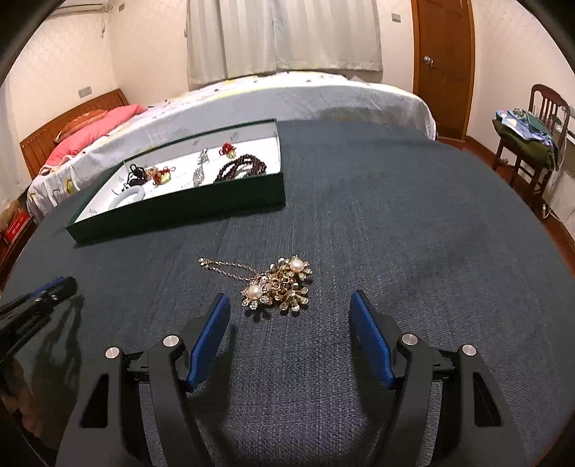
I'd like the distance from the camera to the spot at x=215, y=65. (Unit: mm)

1349 mm

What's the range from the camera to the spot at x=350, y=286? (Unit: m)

0.143 m

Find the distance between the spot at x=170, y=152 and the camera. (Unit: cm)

34.7 cm

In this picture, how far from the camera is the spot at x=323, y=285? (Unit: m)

0.146 m

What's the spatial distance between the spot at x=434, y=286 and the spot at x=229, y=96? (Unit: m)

0.597 m

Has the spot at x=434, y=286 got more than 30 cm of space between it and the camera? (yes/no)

no

